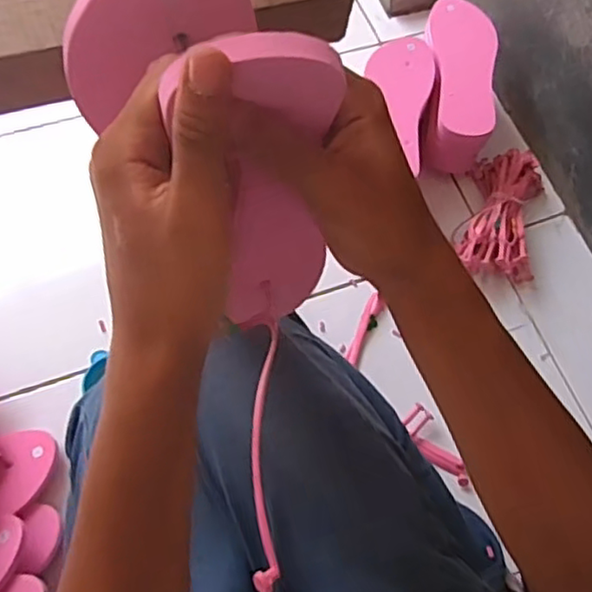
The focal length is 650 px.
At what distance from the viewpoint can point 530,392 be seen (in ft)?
1.102

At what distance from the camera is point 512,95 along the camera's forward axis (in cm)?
96.9

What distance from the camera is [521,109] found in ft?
3.148

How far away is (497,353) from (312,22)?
201 mm

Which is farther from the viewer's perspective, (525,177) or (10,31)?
(525,177)

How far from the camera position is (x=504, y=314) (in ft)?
2.826

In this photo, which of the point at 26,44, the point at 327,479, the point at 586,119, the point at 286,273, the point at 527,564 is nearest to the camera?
the point at 26,44

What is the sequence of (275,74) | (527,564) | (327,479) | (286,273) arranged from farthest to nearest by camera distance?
(327,479), (286,273), (527,564), (275,74)

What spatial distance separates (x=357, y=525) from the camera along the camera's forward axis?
0.473 metres

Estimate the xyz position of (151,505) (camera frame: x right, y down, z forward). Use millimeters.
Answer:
(-62, 89, 290)

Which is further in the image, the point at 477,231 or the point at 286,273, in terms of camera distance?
the point at 477,231

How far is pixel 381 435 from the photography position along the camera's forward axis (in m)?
0.508

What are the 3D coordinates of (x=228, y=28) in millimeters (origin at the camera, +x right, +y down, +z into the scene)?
(-33, -133, 311)

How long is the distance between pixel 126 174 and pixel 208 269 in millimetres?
49

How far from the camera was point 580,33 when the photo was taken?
0.791 metres

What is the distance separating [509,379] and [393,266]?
0.090m

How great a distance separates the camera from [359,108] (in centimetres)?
28.1

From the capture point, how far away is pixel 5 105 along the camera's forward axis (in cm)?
33.0

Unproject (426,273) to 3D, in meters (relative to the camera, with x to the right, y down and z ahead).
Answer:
(0.063, -0.011, 0.307)

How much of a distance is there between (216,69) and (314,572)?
378 mm

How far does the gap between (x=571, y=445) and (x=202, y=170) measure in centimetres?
23.9

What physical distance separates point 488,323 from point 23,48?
265 millimetres

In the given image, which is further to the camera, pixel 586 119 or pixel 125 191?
pixel 586 119
